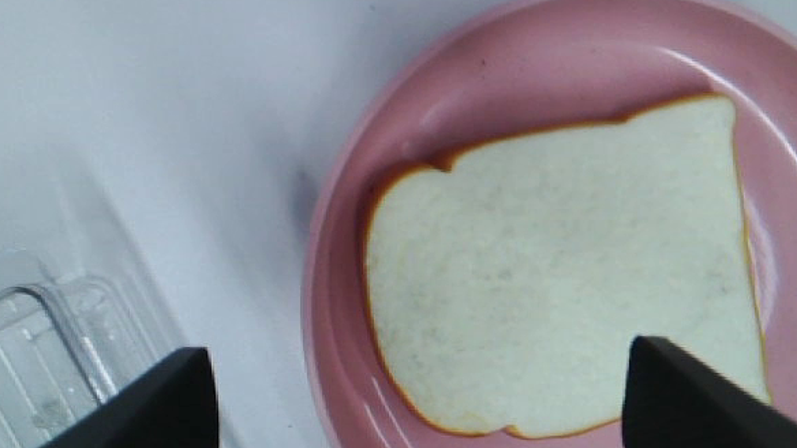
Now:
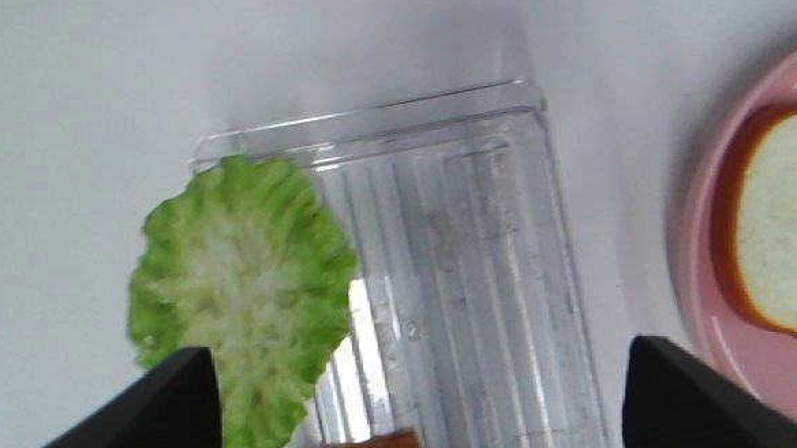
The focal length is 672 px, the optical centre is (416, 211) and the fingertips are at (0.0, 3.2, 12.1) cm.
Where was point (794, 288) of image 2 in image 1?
[465, 384]
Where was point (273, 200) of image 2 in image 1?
out of view
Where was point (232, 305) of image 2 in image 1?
out of view
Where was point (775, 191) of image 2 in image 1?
[407, 276]
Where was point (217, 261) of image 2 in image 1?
out of view
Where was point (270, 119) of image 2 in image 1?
out of view
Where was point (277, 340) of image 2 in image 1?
out of view
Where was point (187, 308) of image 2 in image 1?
out of view
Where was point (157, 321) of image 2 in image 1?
out of view
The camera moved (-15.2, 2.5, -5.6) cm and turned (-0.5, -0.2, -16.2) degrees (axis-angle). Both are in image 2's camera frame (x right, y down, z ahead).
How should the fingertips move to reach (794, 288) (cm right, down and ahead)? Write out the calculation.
In image 1: (465, 384)
Lens distortion: small
With the camera's turn undone = (465, 384) rotated by (0.5, 0.2, 16.2) degrees = (418, 385)
Parallax in x = 418 − 794 = -376 px
Pixels from centre = 418 − 416 = 2 px
Depth = (focal length × move right − pixels from centre × move ahead) ÷ parallax = (672 × (-15.2) − 2 × (-5.6)) ÷ (-376) = (-10214.4 − (-11.2)) ÷ (-376) = -10203.2 ÷ (-376) = 27.1 cm
Right of the camera = (x − centre x) × depth ÷ focal length = (794 − 416) × 27.1 ÷ 672 = 15.2 cm
Down from the camera = (y − centre y) × depth ÷ focal length = (288 − 211) × 27.1 ÷ 672 = 3.1 cm
From the fingertips = (right, down, depth) − fingertips = (15.2, 3.1, 27.1) − (0.0, 3.2, 12.1) = (15.2, -0.1, 15.0) cm
Between the fingers? no
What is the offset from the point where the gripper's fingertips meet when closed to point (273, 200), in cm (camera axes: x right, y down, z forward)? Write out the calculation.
In image 1: out of view, so can't triangulate
Depth ≈ 26.2 cm
Right of the camera = (x − centre x) × depth ÷ focal length = (273 − 416) × 26.2 ÷ 672 = -5.6 cm
Down from the camera = (y − centre y) × depth ÷ focal length = (200 − 211) × 26.2 ÷ 672 = -0.4 cm
From the fingertips = (right, down, depth) − fingertips = (-5.6, -0.4, 26.2) − (0.0, 3.2, 12.1) = (-5.6, -3.6, 14.1) cm
Between the fingers? no
